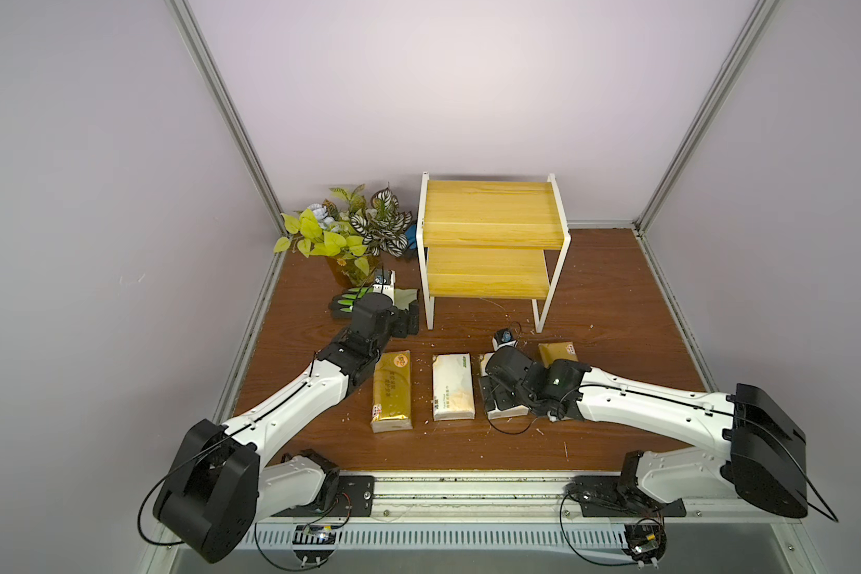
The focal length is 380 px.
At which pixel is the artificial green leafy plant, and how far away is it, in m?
(351, 224), 0.848 m
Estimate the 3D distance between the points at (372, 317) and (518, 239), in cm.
32.4
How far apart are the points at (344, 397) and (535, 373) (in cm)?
31.1
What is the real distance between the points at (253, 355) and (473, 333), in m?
0.563
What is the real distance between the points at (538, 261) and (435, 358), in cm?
34.4
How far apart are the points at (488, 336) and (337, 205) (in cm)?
52.8
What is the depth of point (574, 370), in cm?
58.0
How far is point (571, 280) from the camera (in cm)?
109.4
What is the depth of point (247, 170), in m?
1.070
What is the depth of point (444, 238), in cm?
74.8
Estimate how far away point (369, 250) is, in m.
0.890
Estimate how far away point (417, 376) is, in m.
0.911
